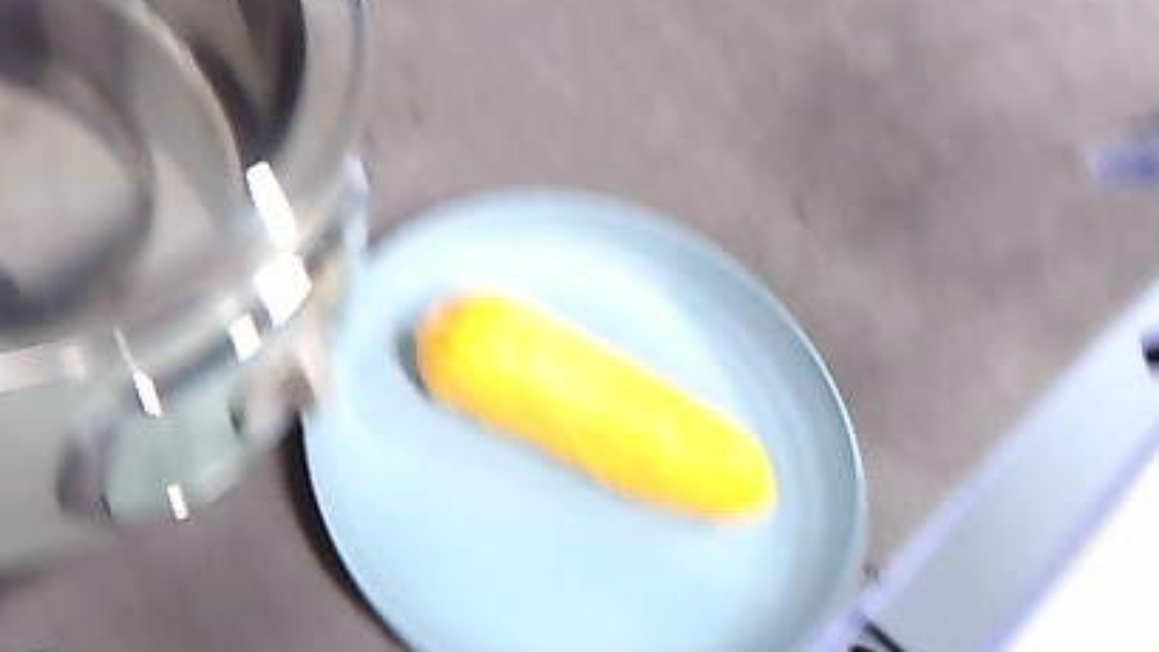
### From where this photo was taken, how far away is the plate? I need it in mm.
425 millimeters

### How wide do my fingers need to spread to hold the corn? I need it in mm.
40 millimeters

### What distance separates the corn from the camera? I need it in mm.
421 millimeters

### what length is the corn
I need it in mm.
136 millimeters

